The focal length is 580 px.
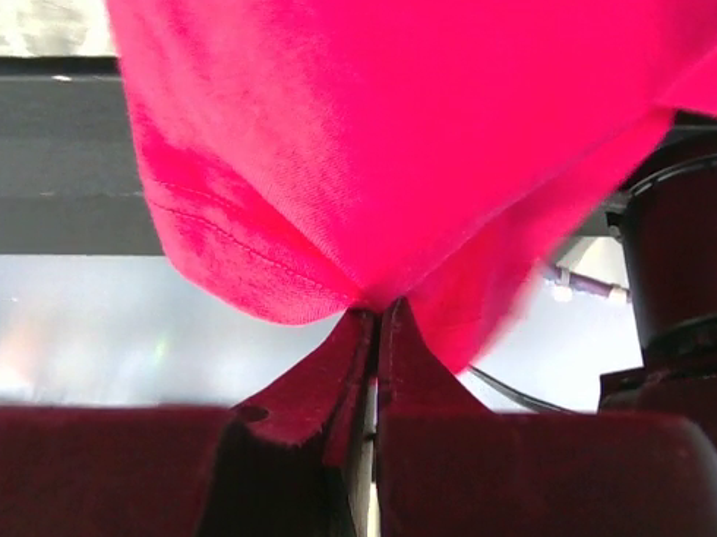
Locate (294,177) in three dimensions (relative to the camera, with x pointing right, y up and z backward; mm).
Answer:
(-15, 22, -140)

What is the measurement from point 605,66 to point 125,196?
19.4 centimetres

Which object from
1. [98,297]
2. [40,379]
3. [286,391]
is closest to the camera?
[286,391]

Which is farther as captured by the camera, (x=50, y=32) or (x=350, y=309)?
(x=50, y=32)

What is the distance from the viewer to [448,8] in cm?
12.9

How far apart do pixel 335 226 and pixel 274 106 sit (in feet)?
0.107

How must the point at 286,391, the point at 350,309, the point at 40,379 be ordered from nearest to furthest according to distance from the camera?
the point at 286,391 < the point at 350,309 < the point at 40,379

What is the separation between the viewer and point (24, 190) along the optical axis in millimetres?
248

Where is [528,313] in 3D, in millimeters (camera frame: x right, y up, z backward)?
(101, -27, -335)

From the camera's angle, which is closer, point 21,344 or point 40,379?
point 21,344

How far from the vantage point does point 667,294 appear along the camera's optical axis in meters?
0.166

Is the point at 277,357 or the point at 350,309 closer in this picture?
the point at 350,309

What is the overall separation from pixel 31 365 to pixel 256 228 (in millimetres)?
373

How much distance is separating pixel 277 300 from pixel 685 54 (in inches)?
4.82

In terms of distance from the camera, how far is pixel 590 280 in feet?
0.937

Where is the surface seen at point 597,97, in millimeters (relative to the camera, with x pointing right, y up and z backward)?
(63, 45, -145)

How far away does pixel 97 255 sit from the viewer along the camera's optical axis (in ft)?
0.972

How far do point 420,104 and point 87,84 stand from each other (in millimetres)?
114

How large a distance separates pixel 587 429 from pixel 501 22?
122 mm

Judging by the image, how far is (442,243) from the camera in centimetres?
14.2

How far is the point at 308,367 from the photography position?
9.6 centimetres

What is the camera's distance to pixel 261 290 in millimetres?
151

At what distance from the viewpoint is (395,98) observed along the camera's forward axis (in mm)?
140
